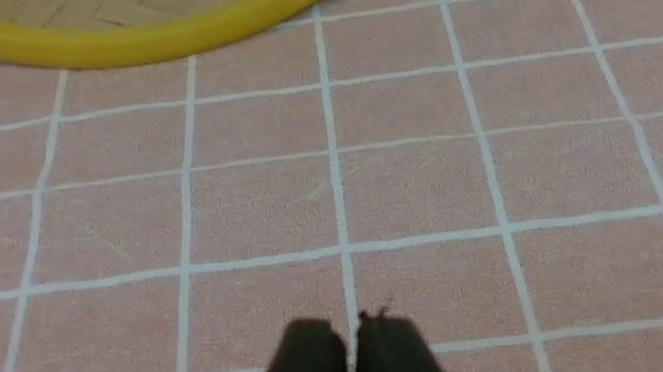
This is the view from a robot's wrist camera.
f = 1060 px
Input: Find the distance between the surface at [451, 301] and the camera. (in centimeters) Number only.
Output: 29.3
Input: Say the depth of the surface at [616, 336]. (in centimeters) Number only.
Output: 27.9
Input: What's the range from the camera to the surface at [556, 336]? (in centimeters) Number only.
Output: 28.1
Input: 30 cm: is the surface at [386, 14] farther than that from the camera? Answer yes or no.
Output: yes
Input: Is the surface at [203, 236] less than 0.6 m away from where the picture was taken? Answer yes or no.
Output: yes
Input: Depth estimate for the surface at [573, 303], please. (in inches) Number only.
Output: 11.3
